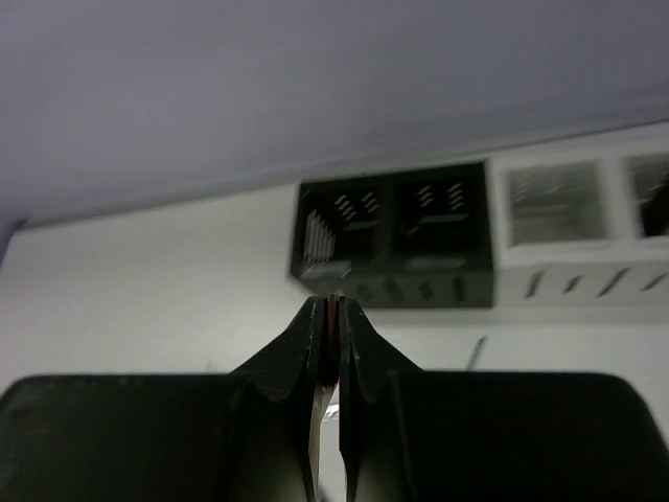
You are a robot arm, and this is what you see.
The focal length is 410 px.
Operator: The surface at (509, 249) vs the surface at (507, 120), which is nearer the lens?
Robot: surface at (509, 249)
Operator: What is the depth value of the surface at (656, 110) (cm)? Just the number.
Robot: 48.1
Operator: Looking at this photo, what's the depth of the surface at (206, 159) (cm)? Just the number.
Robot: 61.6
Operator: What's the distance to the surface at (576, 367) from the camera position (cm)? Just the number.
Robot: 39.8
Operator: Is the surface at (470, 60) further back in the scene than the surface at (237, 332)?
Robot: No
